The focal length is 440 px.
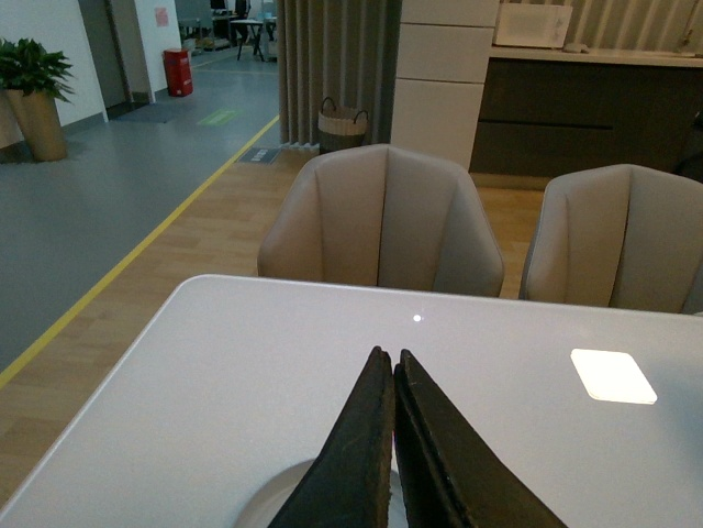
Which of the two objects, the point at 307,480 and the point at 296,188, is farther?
the point at 296,188

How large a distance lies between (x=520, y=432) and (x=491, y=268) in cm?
37.0

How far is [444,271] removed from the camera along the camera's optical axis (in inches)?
35.23

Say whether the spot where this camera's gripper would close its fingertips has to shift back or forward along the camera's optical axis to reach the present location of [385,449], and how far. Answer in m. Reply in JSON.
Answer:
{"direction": "back", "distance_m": 0.033}

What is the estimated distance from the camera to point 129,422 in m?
0.519

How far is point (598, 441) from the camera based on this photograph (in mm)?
511

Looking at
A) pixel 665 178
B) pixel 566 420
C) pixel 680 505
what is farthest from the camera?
pixel 665 178

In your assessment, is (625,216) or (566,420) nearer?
(566,420)

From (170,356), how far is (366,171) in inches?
19.46

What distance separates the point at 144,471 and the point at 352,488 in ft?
1.628

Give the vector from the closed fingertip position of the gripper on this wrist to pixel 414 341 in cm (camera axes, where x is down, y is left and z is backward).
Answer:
(8.7, -8.8, -56.6)

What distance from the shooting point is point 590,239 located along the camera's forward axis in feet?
2.837

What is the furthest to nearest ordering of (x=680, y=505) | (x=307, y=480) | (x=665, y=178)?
1. (x=665, y=178)
2. (x=680, y=505)
3. (x=307, y=480)

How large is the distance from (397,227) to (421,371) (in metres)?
0.815

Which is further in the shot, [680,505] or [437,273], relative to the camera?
[437,273]

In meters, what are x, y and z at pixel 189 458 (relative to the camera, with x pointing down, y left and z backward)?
(0.206, 0.177, -0.478)

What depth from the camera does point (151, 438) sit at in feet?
1.644

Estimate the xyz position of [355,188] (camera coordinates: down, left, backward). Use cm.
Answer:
(-16.2, -0.8, -87.2)

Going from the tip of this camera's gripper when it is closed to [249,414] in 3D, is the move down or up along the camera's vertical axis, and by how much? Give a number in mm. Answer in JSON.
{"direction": "down", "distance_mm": 154}

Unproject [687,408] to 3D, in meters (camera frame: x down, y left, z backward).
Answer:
(0.177, -0.431, -0.557)

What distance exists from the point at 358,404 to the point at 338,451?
0.012m

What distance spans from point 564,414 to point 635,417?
0.089 metres

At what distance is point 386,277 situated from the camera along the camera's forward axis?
3.064 feet

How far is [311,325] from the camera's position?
27.53 inches

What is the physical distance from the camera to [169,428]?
0.514 metres

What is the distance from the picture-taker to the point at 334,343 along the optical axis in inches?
25.96

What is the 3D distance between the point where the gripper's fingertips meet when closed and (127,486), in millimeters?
468
